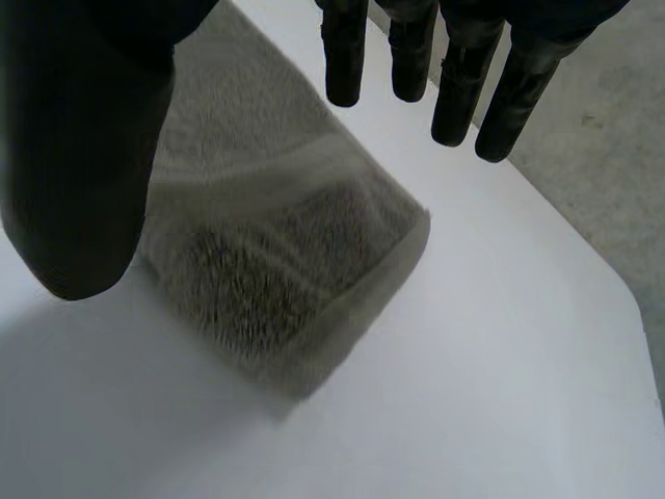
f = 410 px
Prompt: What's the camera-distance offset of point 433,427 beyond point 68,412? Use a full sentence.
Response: Relative to point 68,412, point 433,427 is further back by 3.1 in.

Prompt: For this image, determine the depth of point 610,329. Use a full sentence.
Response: Looking through the camera, point 610,329 is about 17.3 in away.

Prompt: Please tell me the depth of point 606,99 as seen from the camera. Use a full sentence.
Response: Point 606,99 appears at a camera distance of 20.3 in.

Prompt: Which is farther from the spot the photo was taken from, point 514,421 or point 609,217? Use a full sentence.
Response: Of the two, point 514,421 and point 609,217, the farther is point 609,217.

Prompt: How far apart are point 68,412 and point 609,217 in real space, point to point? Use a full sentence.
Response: Going straight from point 68,412 to point 609,217 covers 25.8 in.

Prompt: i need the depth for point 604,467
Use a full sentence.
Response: Point 604,467 is at a depth of 11.1 in.

